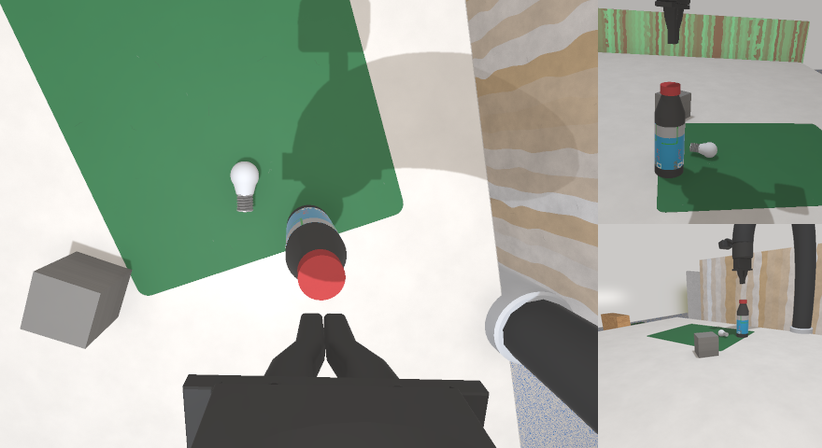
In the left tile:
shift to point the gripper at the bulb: left 6.4cm, up 4.5cm
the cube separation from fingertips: 25.9cm
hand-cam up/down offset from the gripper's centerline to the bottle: up 1.2cm
